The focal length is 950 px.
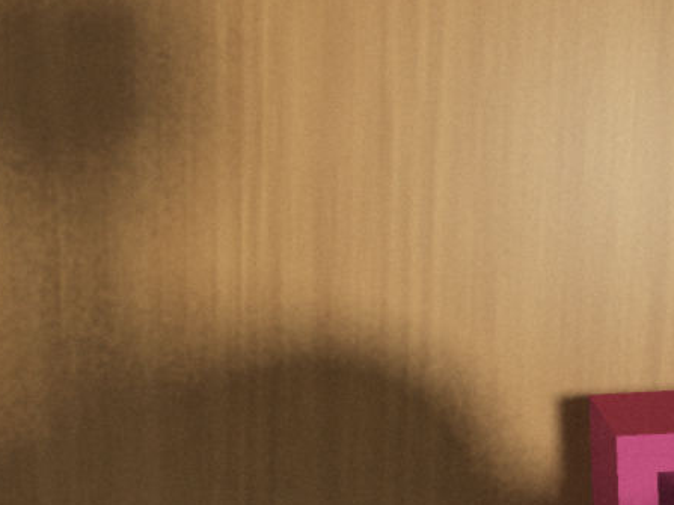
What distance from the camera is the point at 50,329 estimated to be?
16.4cm

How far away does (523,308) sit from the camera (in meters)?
0.16

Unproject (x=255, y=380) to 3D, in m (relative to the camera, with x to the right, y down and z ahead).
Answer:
(-0.014, 0.022, 0.162)

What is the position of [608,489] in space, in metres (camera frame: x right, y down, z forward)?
(0.042, 0.037, 0.144)

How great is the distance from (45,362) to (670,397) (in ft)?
0.34

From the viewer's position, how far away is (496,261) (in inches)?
6.13

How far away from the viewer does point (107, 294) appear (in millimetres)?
162

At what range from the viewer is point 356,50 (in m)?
0.15

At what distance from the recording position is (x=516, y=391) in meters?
0.16

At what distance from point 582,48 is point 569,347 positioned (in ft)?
0.16

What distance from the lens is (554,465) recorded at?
15.9 centimetres

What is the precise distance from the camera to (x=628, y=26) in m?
0.15

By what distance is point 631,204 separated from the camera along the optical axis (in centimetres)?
15.3

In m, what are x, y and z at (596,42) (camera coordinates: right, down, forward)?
(0.041, -0.034, 0.150)
